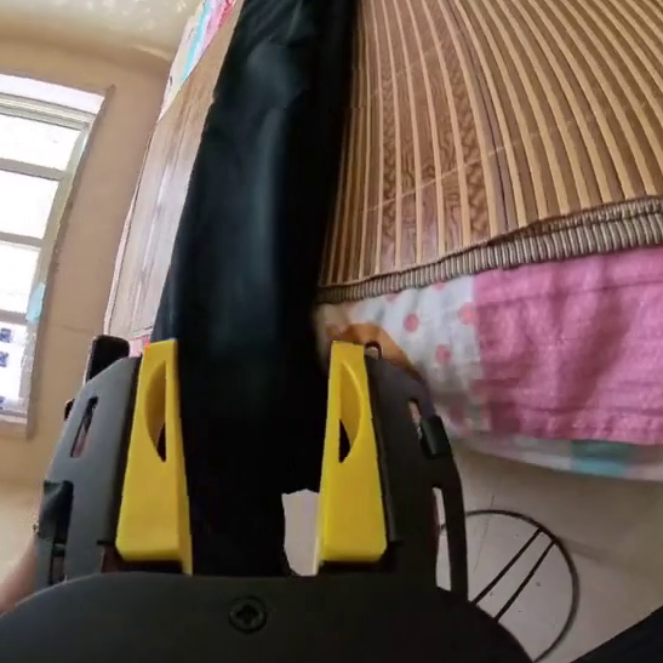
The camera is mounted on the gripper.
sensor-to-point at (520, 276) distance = 13 cm.
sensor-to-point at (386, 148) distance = 20 cm.
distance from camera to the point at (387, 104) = 20 cm.
